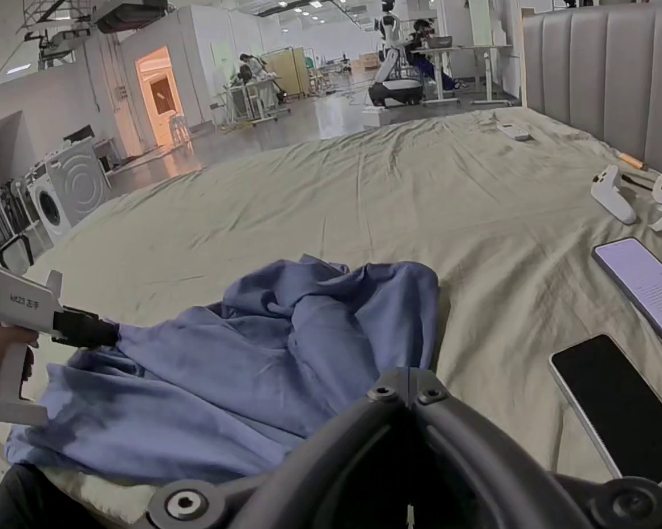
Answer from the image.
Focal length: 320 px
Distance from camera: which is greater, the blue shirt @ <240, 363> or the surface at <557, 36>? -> The more distant is the surface at <557, 36>.
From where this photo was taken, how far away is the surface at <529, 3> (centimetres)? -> Maybe 183.0cm.
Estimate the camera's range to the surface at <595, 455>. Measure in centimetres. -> Approximately 15.7cm.
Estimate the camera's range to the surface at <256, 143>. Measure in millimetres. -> Depth: 4075mm.
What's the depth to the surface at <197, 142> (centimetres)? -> I'd estimate 569.0cm.
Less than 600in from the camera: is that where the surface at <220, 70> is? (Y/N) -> Y
